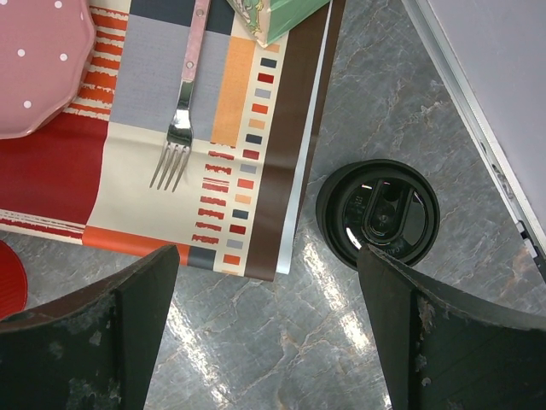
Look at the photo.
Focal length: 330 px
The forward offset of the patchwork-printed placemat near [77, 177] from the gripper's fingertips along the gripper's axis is 13.1 centimeters.
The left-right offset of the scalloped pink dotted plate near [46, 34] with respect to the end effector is 19.0 centimeters left.
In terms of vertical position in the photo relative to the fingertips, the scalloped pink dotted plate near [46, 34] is further up.
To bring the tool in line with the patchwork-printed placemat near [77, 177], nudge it left.
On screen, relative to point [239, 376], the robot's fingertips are higher.
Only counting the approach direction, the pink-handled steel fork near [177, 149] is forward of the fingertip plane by 15.2 centimeters.
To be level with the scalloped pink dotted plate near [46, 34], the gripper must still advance 21.7 centimeters.
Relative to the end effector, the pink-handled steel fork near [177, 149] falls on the left.
